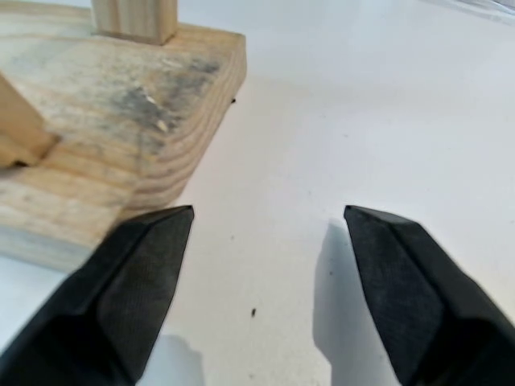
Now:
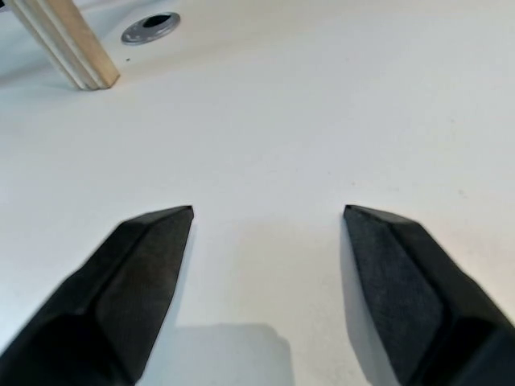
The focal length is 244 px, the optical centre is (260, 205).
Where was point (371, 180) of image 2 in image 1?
[340, 117]
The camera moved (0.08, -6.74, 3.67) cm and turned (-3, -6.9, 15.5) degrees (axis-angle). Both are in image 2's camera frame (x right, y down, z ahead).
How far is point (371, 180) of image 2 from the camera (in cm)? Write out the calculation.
Same point in image 1: (340, 117)
Lens distortion: small
With the camera's turn undone = (340, 117) rotated by (3, 6.9, -15.5) degrees = (345, 75)
Shift in y = 75 − 180 = -105 px
Pixels from centre = 75 − 205 = -130 px
Depth = (focal length × move down − pixels from centre × move ahead) ÷ shift = (244 × (-6.74) − (-130) × 3.67) ÷ (-105) = (-1644.56 − (-477.1)) ÷ (-105) = -1167.46 ÷ (-105) = 11.1 cm
